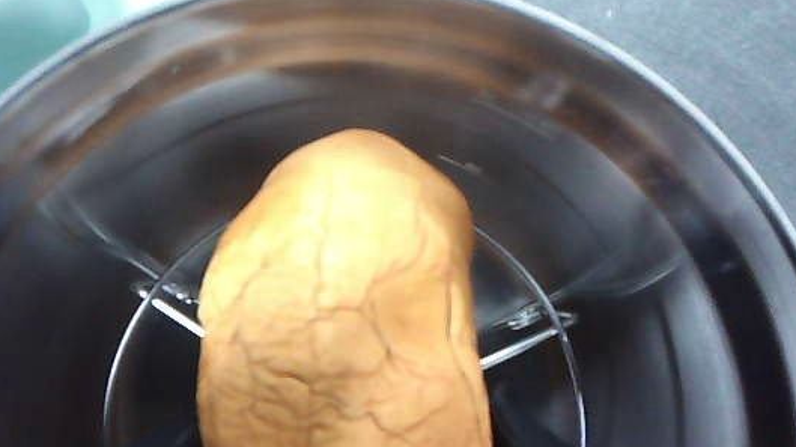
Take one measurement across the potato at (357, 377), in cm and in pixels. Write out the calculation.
Actual size ~ 4.4 cm
Edges: (197, 392), (477, 366)
Apparent size = sqrt((477 - 197)**2 + (392 - 366)**2) = 281 px
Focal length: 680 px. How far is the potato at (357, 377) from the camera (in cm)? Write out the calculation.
Depth = focal length * actual size / apparent size = 680 * 4.4 / 281 = 10.6 cm
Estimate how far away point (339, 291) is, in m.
0.102
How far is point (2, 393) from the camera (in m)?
0.123
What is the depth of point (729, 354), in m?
0.109
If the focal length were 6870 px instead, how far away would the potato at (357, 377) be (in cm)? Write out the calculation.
Depth = focal length * actual size / apparent size = 6870 * 4.4 / 281 = 107.6 cm
